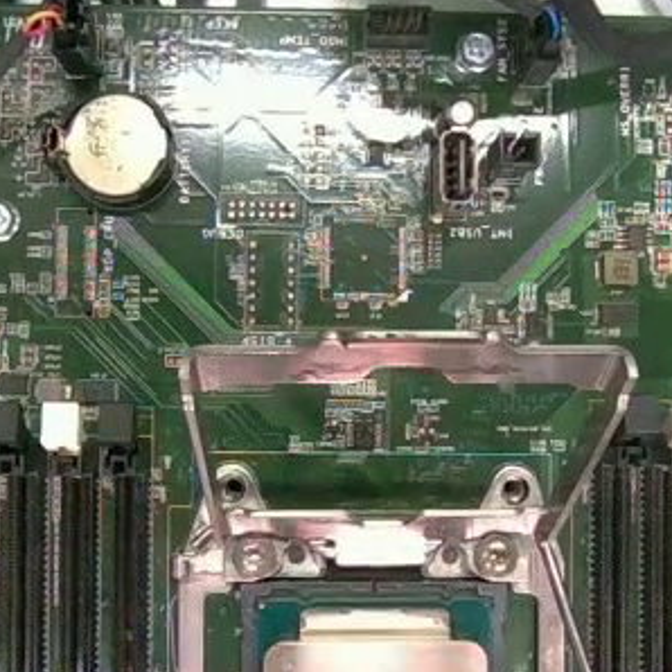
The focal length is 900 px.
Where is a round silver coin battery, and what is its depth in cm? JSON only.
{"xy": [118, 145], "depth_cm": 17.2}
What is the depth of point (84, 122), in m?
0.173
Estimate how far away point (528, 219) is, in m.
0.181
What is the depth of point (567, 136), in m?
0.181
